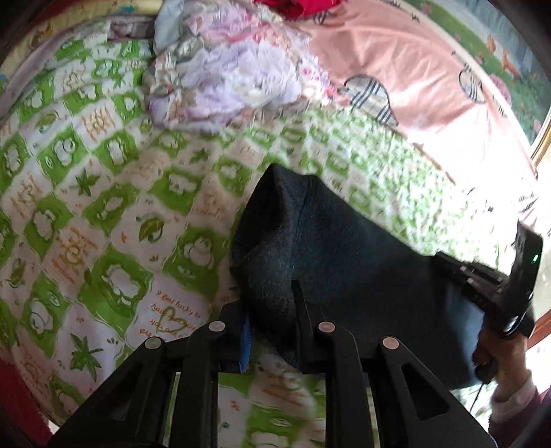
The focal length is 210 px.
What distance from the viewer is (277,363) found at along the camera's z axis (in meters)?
0.11

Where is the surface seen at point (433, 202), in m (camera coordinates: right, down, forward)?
(0.388, -0.069, 0.394)

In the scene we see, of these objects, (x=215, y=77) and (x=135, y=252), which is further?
(x=215, y=77)

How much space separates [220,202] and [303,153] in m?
0.16

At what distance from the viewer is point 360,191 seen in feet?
0.91

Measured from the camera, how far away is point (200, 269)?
0.13m

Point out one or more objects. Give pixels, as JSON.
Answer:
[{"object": "pants", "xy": [331, 248]}]

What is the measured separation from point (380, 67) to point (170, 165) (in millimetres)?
549

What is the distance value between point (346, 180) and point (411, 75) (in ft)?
1.40

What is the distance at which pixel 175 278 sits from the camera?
0.12 m

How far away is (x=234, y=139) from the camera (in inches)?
9.00

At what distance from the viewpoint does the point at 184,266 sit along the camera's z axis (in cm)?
12.8

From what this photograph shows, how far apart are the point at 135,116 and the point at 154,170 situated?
0.276 feet

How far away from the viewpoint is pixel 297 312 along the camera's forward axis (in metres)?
0.09

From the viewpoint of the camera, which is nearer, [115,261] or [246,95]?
[115,261]

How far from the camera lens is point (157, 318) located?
10.3 cm

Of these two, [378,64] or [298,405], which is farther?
[378,64]

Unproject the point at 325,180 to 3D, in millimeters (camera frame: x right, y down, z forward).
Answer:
(70, -66, 259)
